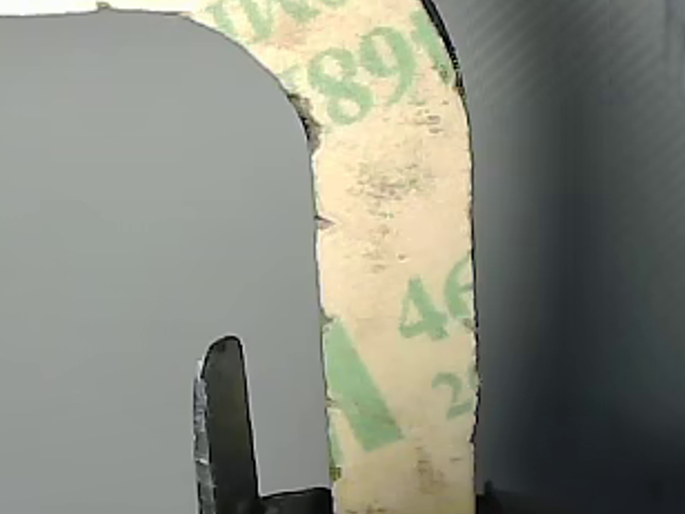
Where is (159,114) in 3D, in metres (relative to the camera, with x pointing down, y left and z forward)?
(-0.014, 0.019, 0.156)

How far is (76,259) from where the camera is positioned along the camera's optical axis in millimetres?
166

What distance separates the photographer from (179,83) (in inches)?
6.03

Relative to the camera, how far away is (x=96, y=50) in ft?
0.50

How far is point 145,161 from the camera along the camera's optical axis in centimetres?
15.8

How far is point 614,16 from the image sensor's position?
136 mm

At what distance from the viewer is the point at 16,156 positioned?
161mm

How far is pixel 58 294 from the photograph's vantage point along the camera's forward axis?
0.17m

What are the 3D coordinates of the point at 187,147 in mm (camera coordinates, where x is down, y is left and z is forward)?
(-11, 16, 157)

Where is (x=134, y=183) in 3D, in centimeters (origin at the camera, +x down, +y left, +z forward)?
(-0.8, 2.2, 16.0)

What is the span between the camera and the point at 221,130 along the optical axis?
0.508 feet

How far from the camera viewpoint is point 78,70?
0.15 m
